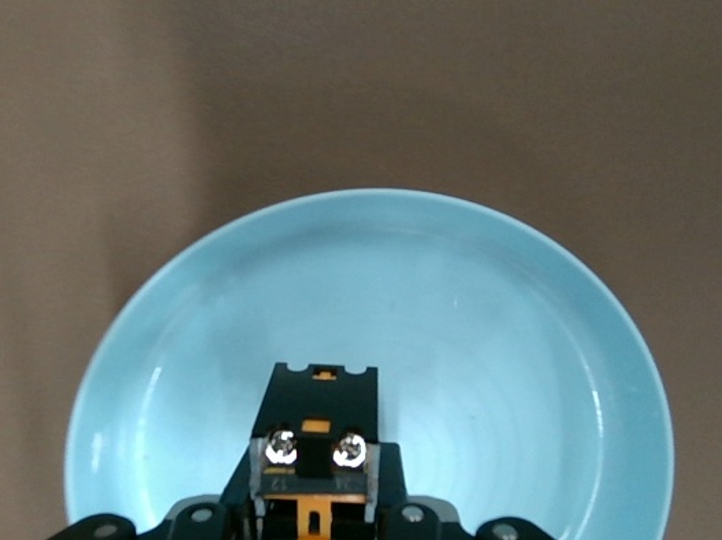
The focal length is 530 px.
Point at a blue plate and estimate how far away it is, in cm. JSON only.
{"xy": [525, 405], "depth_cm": 17.4}
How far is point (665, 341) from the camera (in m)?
0.177
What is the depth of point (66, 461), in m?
0.156
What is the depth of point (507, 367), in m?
0.172
